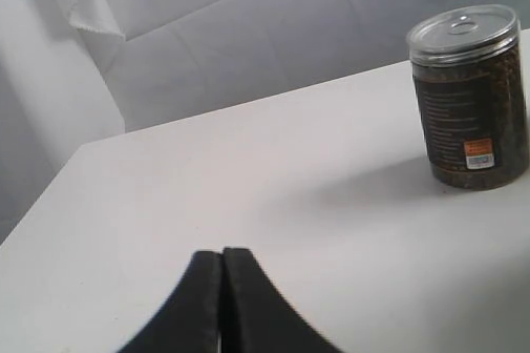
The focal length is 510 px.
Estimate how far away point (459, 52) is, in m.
0.335
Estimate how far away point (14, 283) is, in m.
0.513
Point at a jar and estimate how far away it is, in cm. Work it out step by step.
Position in the image: (466, 98)
Opposite edges: (461, 8), (483, 191)
Apparent span = √((483 - 461)² + (191 - 8)²) = 184 px
Physical span ≈ 13.4 cm
Depth = focal length · physical span / apparent span = 510 · 13.4 / 184 = 37.1 cm
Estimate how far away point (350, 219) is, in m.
0.415
